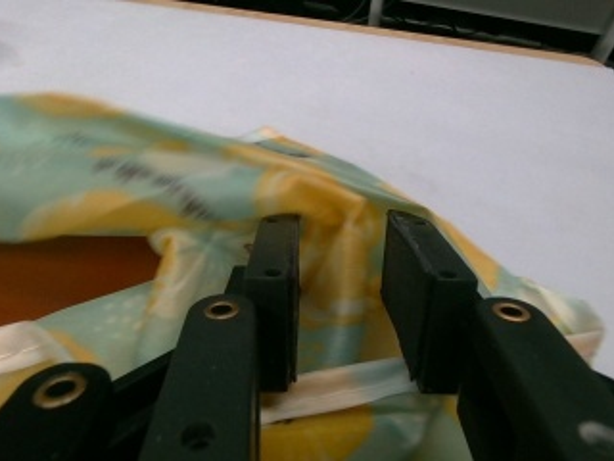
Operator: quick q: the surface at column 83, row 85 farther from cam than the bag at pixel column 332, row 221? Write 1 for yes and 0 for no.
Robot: 1
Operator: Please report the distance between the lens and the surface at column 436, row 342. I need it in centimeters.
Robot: 7.7 cm
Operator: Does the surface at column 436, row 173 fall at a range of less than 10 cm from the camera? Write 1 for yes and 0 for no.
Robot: 0
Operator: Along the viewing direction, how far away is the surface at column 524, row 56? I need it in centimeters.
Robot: 31.7 cm
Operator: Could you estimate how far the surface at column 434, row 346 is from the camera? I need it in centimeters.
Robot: 7.7 cm
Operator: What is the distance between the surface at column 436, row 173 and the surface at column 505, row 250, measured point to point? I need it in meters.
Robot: 0.057 m
